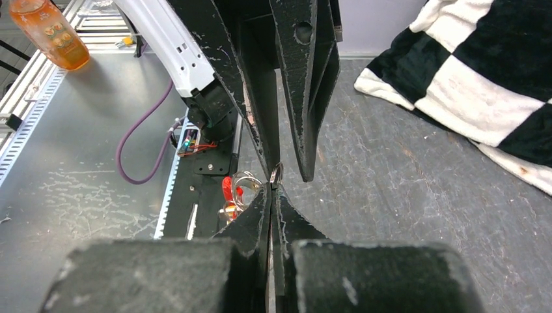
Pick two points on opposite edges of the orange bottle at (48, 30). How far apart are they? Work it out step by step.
Real size: about 9.1 cm
Edge pixels: (34, 44), (64, 17)
Size in pixels = sqrt((64 - 34)^2 + (44 - 17)^2) = 40 px
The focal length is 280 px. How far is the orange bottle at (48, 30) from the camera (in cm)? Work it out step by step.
Depth = focal length * real size / size in pixels = 280 * 9.1 / 40 = 63.7 cm
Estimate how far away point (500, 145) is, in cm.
50.6
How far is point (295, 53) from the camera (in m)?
0.127
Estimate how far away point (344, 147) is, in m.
0.564
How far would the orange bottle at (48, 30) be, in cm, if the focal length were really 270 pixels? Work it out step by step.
Depth = focal length * real size / size in pixels = 270 * 9.1 / 40 = 61.4 cm
